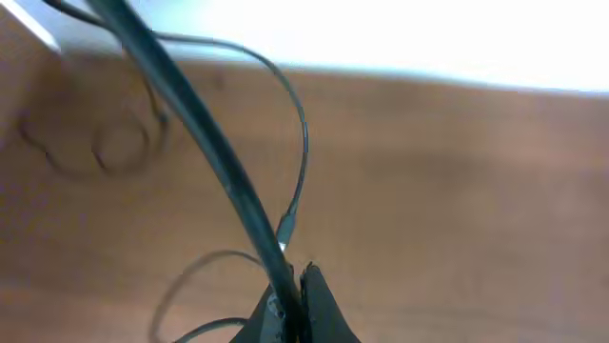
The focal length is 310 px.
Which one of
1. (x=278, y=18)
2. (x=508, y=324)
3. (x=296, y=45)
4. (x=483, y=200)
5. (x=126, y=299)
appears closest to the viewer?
(x=508, y=324)

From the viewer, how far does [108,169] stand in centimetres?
48.9

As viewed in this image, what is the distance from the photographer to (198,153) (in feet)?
1.613

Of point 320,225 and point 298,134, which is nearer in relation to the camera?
point 320,225

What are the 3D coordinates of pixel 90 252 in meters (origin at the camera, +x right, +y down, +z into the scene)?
(-0.311, 0.116, 0.444)

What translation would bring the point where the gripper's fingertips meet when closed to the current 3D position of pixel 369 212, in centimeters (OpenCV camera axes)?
(9.4, 2.5, 35.2)

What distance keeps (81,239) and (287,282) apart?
0.507 metres

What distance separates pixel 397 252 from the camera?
426 millimetres

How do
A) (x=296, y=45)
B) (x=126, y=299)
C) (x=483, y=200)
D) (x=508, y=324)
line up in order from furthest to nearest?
(x=296, y=45) → (x=483, y=200) → (x=126, y=299) → (x=508, y=324)

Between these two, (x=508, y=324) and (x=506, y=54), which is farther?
(x=506, y=54)

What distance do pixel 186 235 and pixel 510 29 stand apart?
0.551 metres

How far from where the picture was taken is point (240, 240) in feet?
1.446

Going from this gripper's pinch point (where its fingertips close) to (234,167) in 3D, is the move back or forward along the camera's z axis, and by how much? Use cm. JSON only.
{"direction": "back", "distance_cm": 3.3}

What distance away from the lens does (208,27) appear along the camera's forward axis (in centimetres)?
51.1

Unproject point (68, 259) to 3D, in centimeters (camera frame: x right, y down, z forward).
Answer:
(-34.3, 12.6, 44.2)

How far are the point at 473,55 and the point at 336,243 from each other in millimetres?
370

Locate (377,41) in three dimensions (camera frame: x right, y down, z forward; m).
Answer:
(0.116, -0.209, 0.494)

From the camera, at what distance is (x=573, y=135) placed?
1.561ft

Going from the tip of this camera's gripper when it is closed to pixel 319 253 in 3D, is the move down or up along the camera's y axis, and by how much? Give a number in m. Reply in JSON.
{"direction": "down", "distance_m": 0.080}

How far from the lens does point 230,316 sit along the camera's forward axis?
0.407 m

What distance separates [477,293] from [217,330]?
0.344 meters

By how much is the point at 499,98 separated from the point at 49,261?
73.5 centimetres

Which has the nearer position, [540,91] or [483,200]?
[483,200]

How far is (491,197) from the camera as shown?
447 mm

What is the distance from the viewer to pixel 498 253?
1.377 feet

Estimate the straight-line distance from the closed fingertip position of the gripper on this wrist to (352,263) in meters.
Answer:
0.347

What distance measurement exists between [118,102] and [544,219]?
69.7cm
